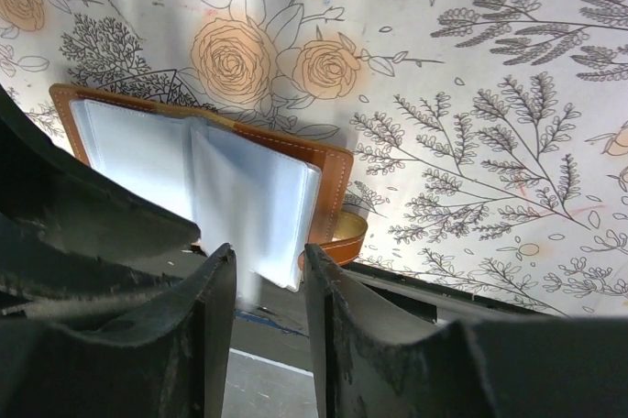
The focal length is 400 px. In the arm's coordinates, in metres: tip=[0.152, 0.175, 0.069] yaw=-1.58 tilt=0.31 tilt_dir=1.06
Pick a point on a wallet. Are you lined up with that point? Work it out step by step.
Wallet: pixel (249, 180)
Going straight down, the gripper lands at: (297, 176)
Offset right in the picture ≈ -0.025 m
Offset up in the picture ≈ -0.010 m
Picture right, in the arm's axes = (cos(yaw), sin(yaw)) = (cos(-1.58), sin(-1.58)) = (-0.009, -1.000)
Picture up, in the arm's axes = (-sin(yaw), cos(yaw)) = (1.000, -0.009)
Move = offset right × picture right + offset up × picture up = -0.025 × (-0.009, -1.000) + (-0.010) × (1.000, -0.009) = (-0.010, 0.025) m
Goal = tip + move = (0.152, 0.175) + (-0.010, 0.025) = (0.142, 0.200) m
Distance to move = √((-0.010)² + 0.025²) = 0.027 m
Lined up (within 0.02 m)? 0.027 ≥ 0.02, so no
